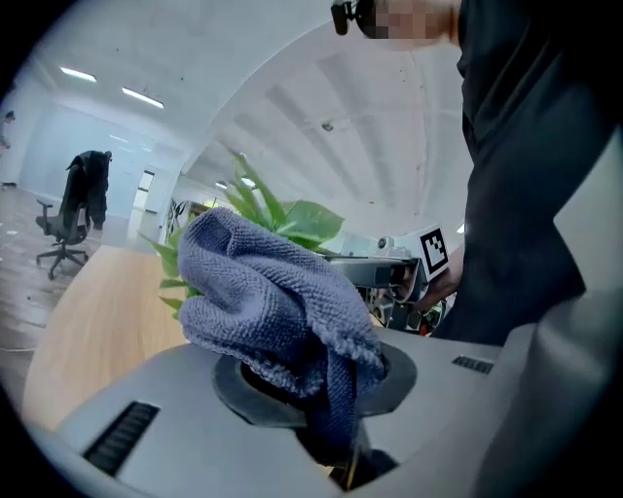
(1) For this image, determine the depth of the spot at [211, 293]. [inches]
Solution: ~2.5 inches
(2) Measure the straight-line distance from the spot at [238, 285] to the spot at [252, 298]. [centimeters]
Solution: ~0.9 centimeters
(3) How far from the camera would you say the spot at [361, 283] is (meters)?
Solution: ~0.151 meters
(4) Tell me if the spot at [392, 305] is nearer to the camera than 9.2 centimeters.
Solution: No
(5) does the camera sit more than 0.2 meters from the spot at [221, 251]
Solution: No
